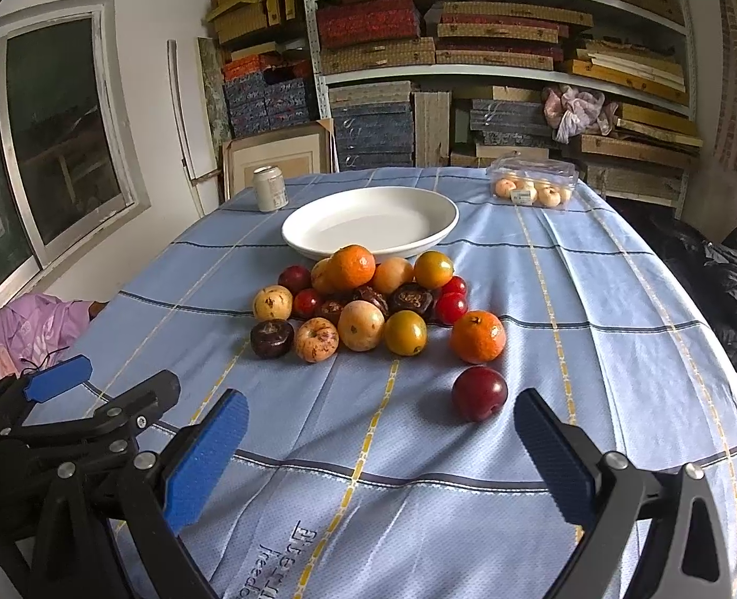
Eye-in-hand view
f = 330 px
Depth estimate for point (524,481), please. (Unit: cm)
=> Its depth is about 16.9 cm.
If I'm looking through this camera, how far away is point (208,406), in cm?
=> Somewhere near 25.4 cm.
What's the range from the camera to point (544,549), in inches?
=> Depth: 5.0 in.
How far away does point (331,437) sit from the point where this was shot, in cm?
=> Estimated at 22.0 cm.
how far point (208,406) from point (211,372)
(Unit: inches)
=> Just about 1.7 in.
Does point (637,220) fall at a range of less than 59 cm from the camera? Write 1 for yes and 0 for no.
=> 0
